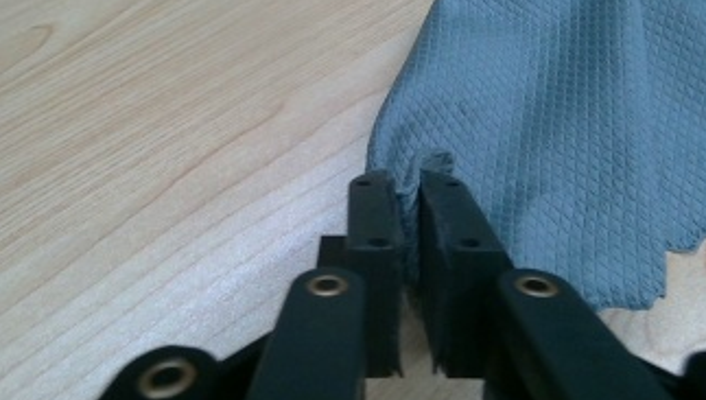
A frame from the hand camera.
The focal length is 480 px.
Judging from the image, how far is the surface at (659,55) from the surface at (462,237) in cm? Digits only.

12.4

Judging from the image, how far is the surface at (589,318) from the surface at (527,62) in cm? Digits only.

11.5

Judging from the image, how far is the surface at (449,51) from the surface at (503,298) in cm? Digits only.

10.9

